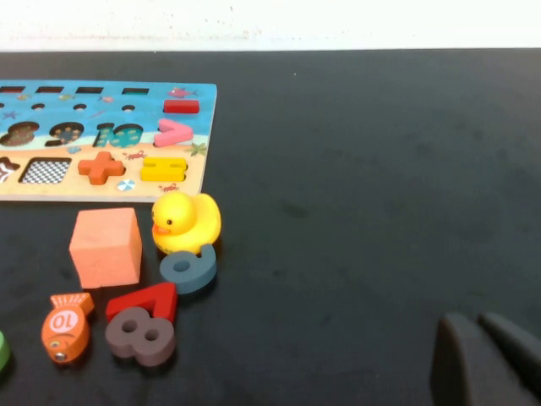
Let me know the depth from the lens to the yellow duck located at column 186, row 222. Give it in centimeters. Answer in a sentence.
It's 33.2 cm away.

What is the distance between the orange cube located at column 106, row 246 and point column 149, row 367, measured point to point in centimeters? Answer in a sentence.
That's roughly 7.5 cm.

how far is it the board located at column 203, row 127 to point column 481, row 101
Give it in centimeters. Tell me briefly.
approx 27.5 cm

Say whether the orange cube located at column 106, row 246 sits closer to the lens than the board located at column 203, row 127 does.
yes

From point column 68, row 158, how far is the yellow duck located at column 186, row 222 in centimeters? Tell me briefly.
Close to 14.2 cm.

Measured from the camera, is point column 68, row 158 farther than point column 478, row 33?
no

